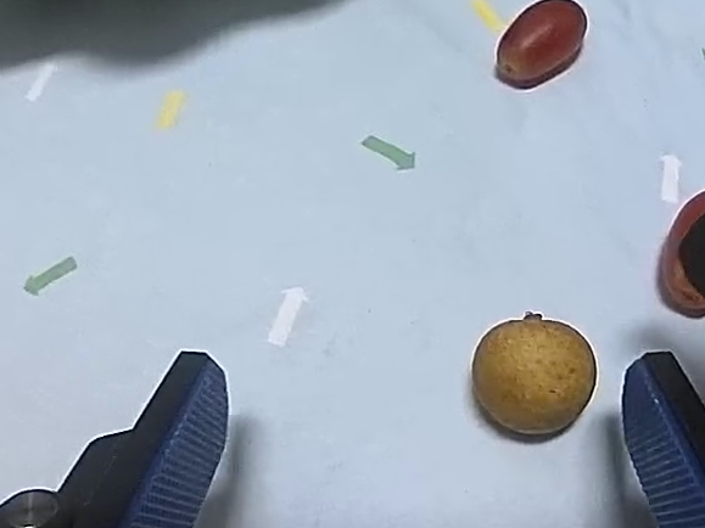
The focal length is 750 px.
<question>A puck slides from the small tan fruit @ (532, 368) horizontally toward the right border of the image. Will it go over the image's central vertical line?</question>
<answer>no</answer>
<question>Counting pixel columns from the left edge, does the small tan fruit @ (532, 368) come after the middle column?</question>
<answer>yes</answer>
